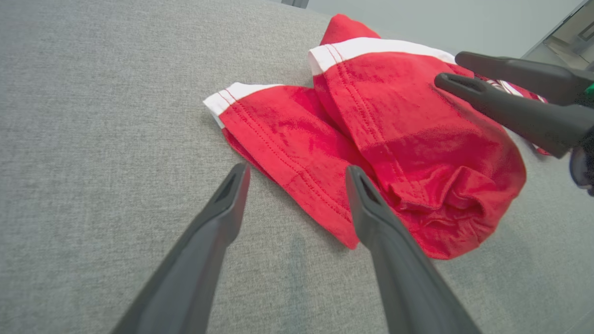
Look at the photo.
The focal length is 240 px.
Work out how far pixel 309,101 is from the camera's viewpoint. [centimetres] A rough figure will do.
18 cm
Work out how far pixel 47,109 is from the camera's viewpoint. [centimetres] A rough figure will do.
13 cm
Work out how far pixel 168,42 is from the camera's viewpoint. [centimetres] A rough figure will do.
20 cm
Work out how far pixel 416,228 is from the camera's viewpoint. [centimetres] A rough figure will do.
17 cm
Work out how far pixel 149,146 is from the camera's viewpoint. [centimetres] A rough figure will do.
14 cm
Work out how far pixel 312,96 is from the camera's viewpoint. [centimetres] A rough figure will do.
18 cm
